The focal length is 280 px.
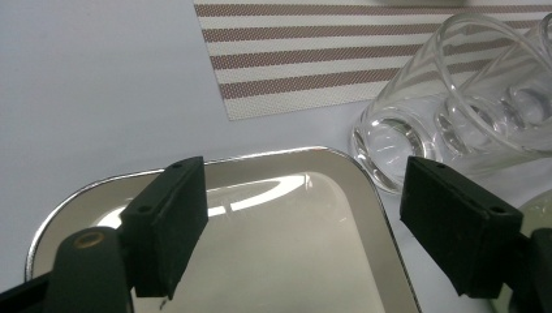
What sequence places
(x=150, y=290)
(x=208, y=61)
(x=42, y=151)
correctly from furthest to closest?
(x=208, y=61)
(x=42, y=151)
(x=150, y=290)

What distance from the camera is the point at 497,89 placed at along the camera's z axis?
0.710 feet

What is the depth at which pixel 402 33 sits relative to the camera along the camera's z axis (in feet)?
0.824

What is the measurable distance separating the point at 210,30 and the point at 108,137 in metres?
0.098

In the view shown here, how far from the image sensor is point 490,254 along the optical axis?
67mm

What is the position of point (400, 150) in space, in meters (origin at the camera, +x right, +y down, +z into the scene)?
(0.086, -0.004, 0.196)

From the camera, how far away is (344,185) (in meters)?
0.162

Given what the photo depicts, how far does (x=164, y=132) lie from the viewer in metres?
0.158

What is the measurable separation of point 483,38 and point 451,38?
0.90 inches

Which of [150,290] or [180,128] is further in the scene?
[180,128]

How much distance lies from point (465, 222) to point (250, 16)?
19.4cm

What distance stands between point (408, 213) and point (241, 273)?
0.277 feet

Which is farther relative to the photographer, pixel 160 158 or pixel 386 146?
pixel 386 146

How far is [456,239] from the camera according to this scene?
75 millimetres

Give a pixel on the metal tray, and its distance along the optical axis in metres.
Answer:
(287,260), 0.148 metres

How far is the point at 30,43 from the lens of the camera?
0.155 metres

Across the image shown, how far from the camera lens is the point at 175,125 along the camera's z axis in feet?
0.527

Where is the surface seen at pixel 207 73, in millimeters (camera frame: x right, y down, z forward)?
(-44, -53, 179)
